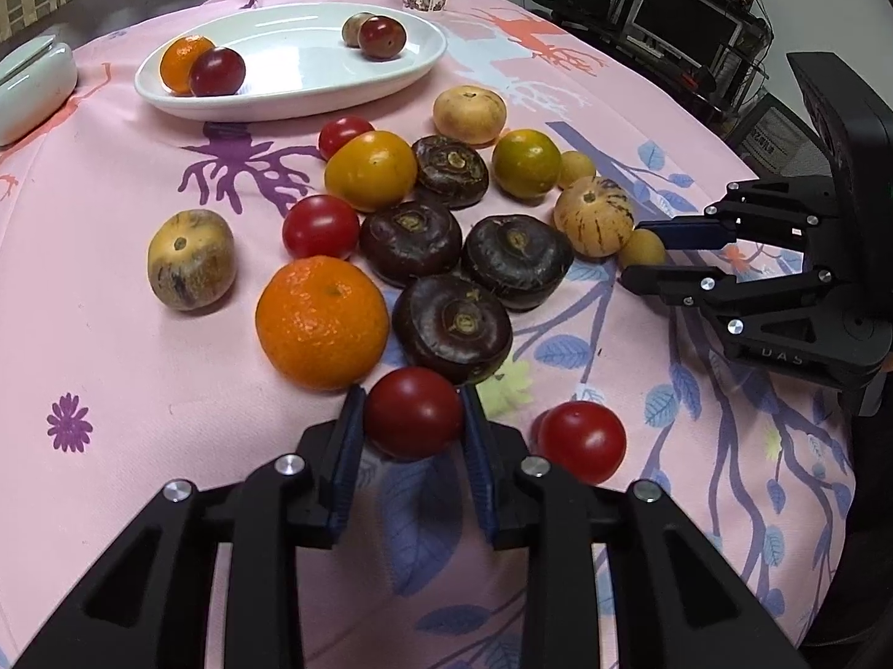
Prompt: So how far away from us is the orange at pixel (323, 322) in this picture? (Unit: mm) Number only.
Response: 109

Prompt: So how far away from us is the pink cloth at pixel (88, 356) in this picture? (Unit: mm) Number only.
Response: 116

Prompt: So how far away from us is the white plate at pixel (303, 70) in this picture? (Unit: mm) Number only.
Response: 252

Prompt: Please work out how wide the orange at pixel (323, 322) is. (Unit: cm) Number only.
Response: 4.2

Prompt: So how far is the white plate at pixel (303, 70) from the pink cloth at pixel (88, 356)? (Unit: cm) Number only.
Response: 25.1

